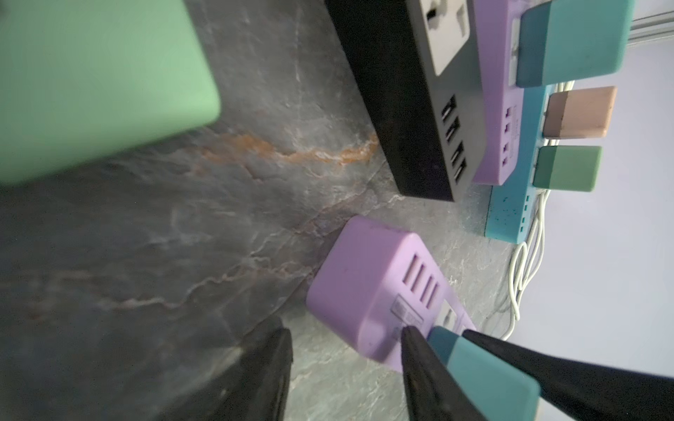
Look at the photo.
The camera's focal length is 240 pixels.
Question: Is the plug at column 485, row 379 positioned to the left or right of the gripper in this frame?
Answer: right

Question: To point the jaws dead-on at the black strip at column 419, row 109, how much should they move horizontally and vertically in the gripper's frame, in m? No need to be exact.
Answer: right: 0.03, then up: 0.08

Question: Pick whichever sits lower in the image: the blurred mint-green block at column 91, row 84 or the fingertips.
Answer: the fingertips

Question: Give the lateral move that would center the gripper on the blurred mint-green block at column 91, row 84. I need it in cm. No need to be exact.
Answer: left: 4

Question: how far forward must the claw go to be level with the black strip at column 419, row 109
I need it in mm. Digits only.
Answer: 39

